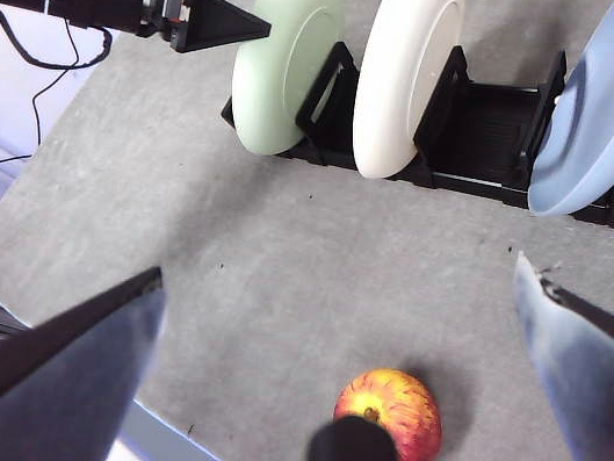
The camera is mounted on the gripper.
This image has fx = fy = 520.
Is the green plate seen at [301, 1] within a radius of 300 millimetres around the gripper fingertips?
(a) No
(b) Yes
(a) No
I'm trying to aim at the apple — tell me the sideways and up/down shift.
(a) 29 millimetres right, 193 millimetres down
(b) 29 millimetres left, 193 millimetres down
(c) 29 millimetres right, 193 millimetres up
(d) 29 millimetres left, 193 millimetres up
(a) 29 millimetres right, 193 millimetres down
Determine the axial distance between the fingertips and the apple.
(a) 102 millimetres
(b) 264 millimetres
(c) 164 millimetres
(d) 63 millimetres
(c) 164 millimetres
